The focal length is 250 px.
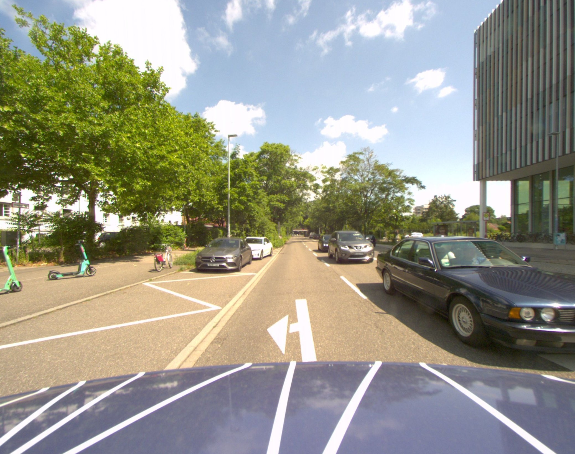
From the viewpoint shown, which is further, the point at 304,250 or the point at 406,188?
the point at 406,188

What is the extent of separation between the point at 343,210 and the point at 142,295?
4666cm

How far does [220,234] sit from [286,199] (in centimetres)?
1279

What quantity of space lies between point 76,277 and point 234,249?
233 inches

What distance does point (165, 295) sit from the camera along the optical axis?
6965 mm

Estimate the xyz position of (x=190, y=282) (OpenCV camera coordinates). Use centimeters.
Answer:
(-340, 196, 891)

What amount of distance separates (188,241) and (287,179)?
68.5 ft

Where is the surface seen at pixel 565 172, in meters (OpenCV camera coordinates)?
(32.14, -6.26, 28.55)

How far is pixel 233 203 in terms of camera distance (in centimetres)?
1799

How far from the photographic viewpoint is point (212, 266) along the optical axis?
32.6 ft

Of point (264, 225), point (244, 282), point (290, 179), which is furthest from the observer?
point (290, 179)

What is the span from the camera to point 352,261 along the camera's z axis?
13269mm

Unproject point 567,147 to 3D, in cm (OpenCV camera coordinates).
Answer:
(2460, -692, 2178)

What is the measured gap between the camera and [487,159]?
31.4 meters

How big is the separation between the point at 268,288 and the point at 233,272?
3.03m

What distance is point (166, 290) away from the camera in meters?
7.52

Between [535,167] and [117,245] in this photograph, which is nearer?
[117,245]

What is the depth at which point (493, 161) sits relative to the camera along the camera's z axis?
99.0 feet

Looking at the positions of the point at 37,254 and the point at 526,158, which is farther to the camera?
the point at 526,158

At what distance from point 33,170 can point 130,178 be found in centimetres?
586

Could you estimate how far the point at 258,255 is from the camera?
15218 millimetres

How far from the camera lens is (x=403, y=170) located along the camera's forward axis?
40660 millimetres

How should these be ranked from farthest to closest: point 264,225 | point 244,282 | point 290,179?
point 290,179 > point 264,225 > point 244,282
